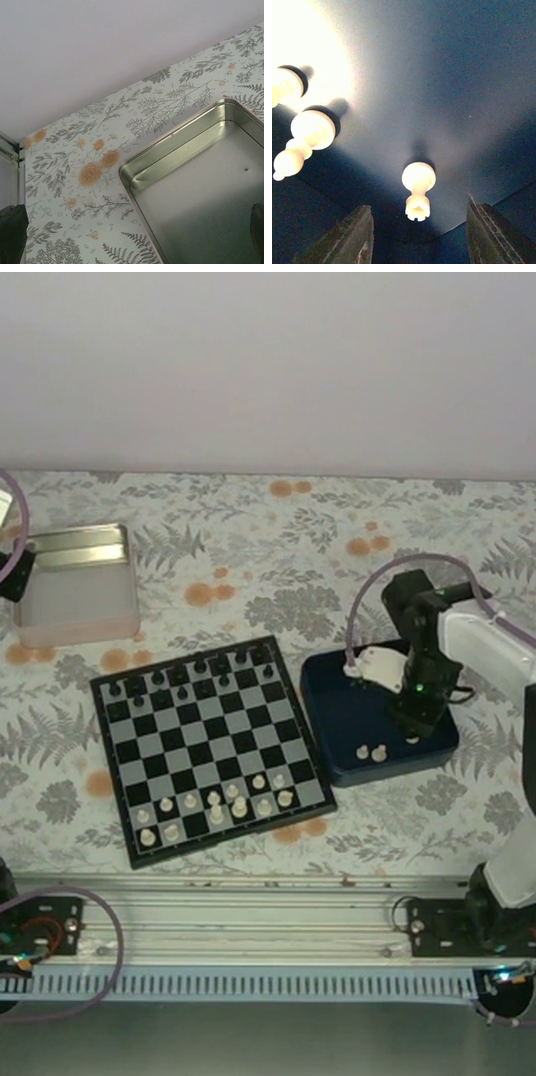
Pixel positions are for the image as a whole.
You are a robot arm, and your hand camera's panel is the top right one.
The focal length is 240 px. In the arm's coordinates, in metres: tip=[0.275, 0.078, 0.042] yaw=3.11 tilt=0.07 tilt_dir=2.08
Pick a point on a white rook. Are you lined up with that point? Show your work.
White rook: at (418, 189)
Going straight down, the gripper lands at: (423, 180)
Error right in the image ≈ -0.002 m
Error up in the image ≈ -0.003 m
Image right, in the arm's axes = (cos(yaw), sin(yaw)) = (cos(3.11), sin(3.11)) = (-1.000, 0.032)
Image up, in the arm's axes = (-sin(yaw), cos(yaw)) = (-0.032, -1.000)
Move = error right × image right + error up × image up = -0.002 × (-1.000, 0.032) + (-0.003) × (-0.032, -1.000) = (0.002, 0.003) m
New position = tip + move = (0.275, 0.078) + (0.002, 0.003) = (0.277, 0.081) m
Distance to move = √(0.002² + 0.003²) = 0.004 m
Lined up (within 0.02 m)? 0.004 < 0.02, so yes
